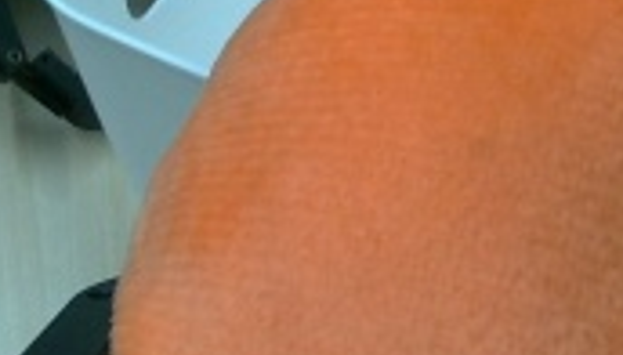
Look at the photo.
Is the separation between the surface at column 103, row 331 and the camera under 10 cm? Yep
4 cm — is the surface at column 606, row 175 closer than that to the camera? Nope
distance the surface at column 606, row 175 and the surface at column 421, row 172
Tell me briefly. Around 1.5 cm.
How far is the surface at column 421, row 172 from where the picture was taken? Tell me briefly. It's roughly 6.5 cm from the lens.
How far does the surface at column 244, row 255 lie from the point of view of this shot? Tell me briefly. The depth is 6.8 cm.
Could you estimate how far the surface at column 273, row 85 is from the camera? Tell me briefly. 7.3 cm.
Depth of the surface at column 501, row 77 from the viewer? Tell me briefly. The depth is 6.6 cm.
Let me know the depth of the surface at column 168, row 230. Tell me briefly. Depth: 7.4 cm.
